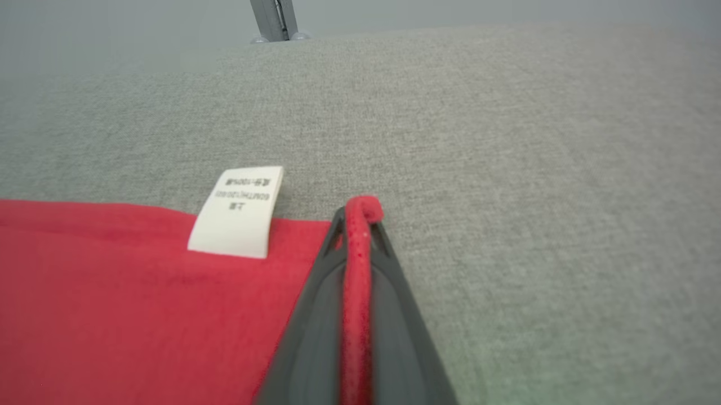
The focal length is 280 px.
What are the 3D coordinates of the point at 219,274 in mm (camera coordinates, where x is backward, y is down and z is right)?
(-85, 23, -43)

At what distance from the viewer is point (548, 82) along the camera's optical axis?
146 mm

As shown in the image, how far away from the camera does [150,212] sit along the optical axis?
0.100m

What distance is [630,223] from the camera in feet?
0.309

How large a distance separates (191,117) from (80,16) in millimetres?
519

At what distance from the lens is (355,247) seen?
78 mm

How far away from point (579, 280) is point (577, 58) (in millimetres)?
151

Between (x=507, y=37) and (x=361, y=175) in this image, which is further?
(x=507, y=37)

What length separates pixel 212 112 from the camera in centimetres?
14.1

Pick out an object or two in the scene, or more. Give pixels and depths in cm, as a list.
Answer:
- garment [113, 293]: 8.2 cm

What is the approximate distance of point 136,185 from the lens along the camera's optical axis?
0.370 ft

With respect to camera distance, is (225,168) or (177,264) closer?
(177,264)

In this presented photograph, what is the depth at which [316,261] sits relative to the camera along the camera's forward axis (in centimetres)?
7.7

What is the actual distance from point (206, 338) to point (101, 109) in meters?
0.160

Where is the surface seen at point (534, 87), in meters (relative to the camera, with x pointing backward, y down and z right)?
(-0.143, -0.059, 0.093)

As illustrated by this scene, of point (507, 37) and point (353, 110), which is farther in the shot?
point (507, 37)

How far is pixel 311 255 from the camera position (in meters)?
0.087

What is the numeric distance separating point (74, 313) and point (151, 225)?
3.4cm
